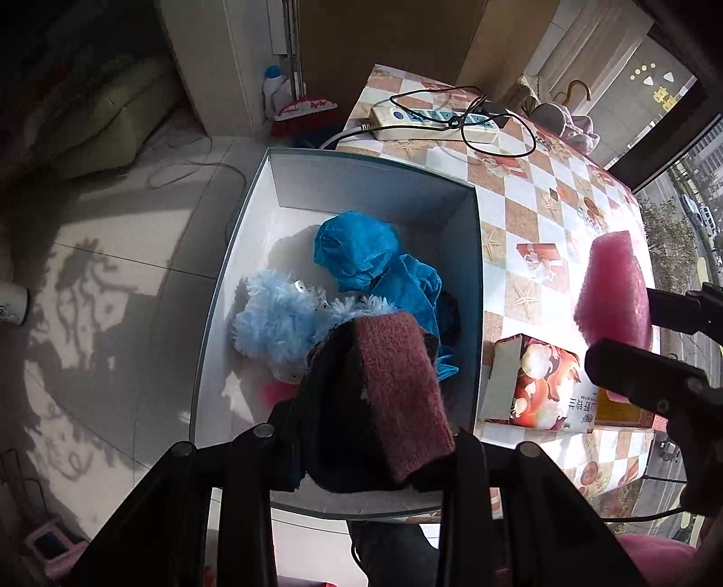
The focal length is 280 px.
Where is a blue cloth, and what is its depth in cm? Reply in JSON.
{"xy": [355, 245], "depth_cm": 22.3}
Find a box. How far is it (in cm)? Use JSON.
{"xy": [299, 188], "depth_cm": 27.7}
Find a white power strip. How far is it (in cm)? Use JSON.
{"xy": [480, 129], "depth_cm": 35.1}
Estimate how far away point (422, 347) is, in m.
0.088
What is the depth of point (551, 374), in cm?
22.8
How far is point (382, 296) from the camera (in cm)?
19.9
